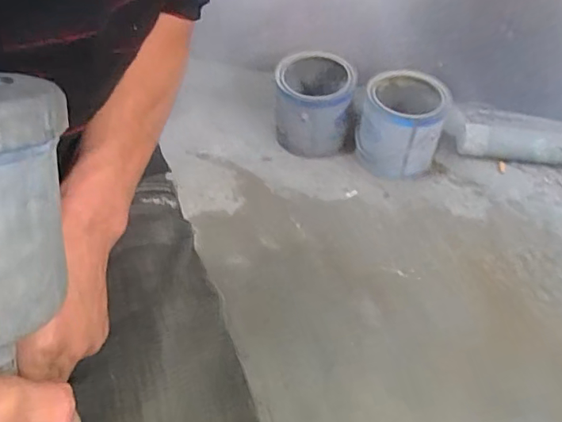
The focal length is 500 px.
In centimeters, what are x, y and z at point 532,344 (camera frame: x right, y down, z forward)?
(38.9, 20.7, 77.3)

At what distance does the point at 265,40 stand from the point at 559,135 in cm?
64.6

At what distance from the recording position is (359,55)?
40.09 inches

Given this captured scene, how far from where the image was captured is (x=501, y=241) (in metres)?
0.90

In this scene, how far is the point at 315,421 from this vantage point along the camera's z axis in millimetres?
674

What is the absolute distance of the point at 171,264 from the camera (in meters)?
0.42

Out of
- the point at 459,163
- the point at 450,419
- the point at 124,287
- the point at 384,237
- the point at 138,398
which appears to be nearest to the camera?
the point at 138,398

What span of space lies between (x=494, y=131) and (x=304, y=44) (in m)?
0.43

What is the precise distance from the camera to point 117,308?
0.38 metres

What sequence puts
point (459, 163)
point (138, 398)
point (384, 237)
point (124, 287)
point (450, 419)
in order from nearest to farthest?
point (138, 398) < point (124, 287) < point (450, 419) < point (384, 237) < point (459, 163)

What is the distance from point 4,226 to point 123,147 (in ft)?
0.56

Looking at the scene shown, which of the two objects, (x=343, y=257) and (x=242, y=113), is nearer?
(x=343, y=257)

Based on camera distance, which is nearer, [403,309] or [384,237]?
[403,309]

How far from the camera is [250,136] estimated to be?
3.528 ft

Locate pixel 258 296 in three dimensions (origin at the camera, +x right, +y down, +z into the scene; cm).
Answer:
(-3.7, 14.1, 82.6)

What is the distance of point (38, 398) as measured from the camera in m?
0.27

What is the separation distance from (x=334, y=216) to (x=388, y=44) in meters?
0.37

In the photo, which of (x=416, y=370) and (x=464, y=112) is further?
(x=464, y=112)

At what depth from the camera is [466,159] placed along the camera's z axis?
1.03m

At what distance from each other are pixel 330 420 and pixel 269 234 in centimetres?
35.2

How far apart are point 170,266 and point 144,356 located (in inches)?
3.32

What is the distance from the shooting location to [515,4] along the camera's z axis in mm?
921

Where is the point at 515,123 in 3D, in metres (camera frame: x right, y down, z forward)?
(0.502, -0.188, 1.070)
